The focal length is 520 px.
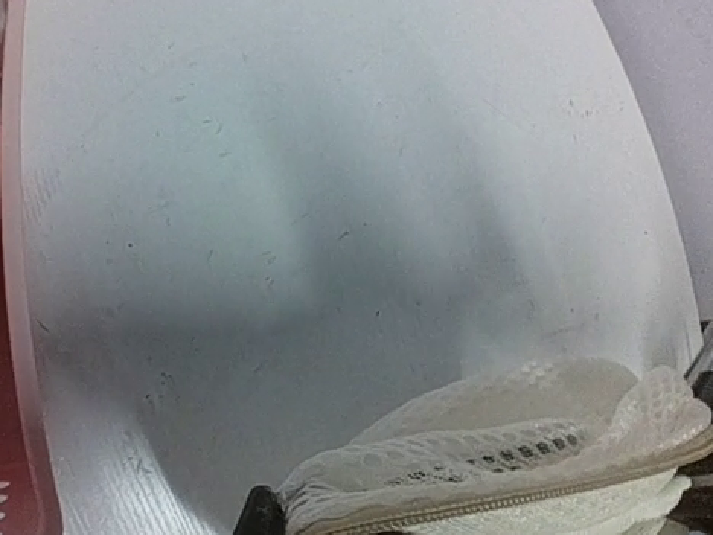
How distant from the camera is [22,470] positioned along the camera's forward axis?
16.1cm

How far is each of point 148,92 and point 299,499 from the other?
0.659 ft

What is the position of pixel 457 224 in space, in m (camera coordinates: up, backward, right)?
(0.025, -0.309, 0.061)

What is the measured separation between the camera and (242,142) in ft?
0.79

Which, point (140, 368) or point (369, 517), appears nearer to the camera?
point (369, 517)

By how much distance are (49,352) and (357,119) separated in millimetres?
197

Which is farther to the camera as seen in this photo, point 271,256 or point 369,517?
point 271,256

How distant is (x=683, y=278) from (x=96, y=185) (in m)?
0.55

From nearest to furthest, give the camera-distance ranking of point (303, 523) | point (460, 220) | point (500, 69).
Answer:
point (303, 523) → point (460, 220) → point (500, 69)

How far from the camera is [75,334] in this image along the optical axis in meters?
0.19

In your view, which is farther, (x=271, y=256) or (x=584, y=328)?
(x=584, y=328)

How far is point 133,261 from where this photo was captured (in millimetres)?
206

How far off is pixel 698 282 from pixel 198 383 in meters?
0.57

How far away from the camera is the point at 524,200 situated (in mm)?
349

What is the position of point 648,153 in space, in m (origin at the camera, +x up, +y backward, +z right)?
(0.115, -0.485, 0.311)

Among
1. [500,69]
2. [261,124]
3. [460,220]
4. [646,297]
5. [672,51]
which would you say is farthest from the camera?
[672,51]

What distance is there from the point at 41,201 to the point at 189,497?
14.2cm

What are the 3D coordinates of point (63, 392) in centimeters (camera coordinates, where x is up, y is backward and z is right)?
(-5.2, -18.2, -11.6)

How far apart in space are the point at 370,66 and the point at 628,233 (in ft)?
0.94

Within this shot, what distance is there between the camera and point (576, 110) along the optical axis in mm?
413

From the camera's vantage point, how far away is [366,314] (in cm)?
26.4

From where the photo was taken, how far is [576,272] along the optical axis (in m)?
0.37

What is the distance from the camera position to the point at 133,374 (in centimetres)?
19.9
